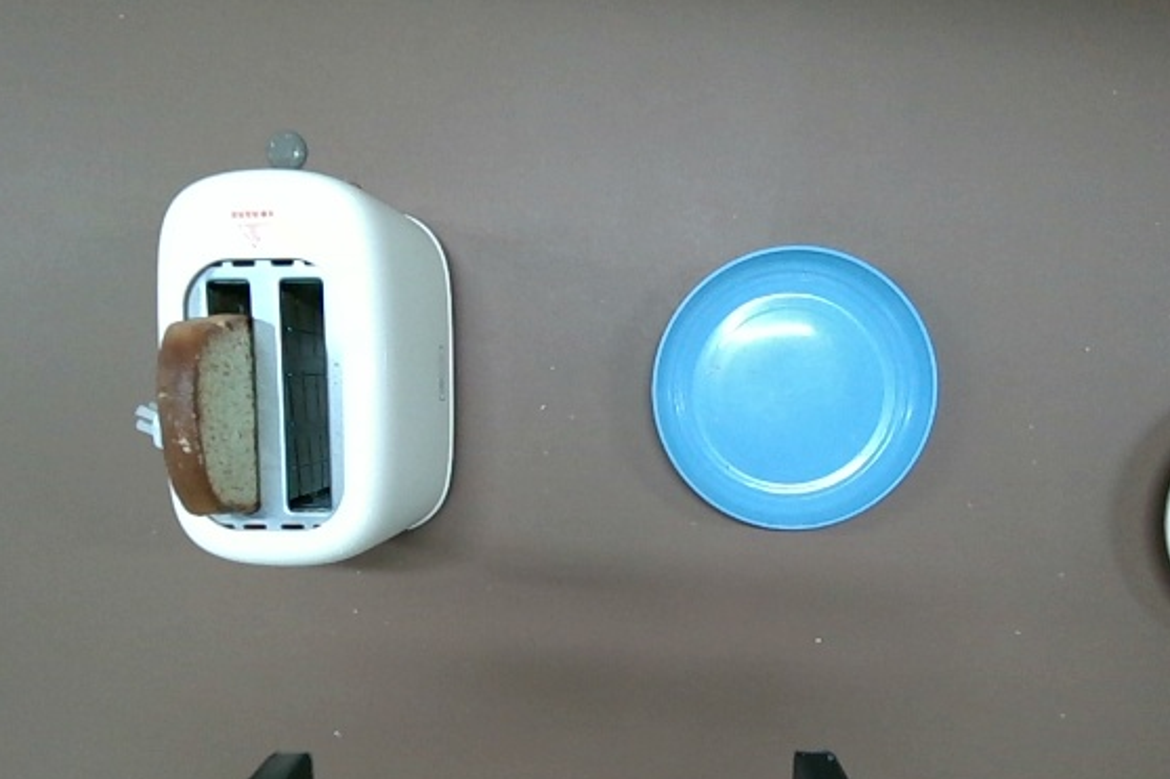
I need the actual distance from the bread at (206, 358) to the toaster at (337, 276), not the on-screen one.
[A] 8.1 cm
[B] 16.4 cm
Answer:
A
Which has the lower depth value, the blue plate or the bread at (206, 358)?
[A] the blue plate
[B] the bread
Answer:
B
Where along the depth axis is the toaster, counting from the camera?
[A] 22.3 cm
[B] 11.3 cm
[C] 44.1 cm
Answer:
C
Whats the length of the bread at (206, 358)
[A] 9.9 cm
[B] 17.6 cm
[C] 56.1 cm
[D] 31.4 cm
Answer:
A
Is the width of the blue plate above 30 cm?
[A] Yes
[B] No
Answer:
B
